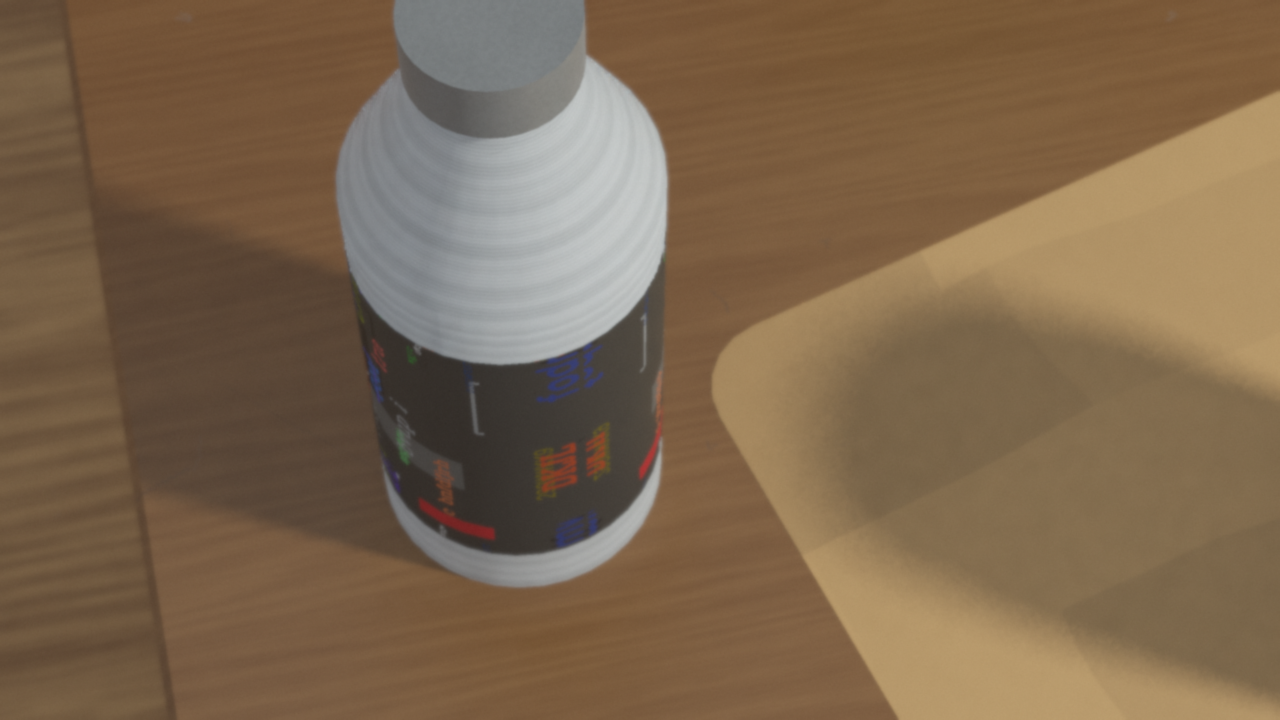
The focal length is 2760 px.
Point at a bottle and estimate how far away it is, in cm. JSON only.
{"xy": [509, 289], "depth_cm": 45.6}
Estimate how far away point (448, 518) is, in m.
0.533
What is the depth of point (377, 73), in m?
0.614
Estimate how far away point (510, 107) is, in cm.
43.0
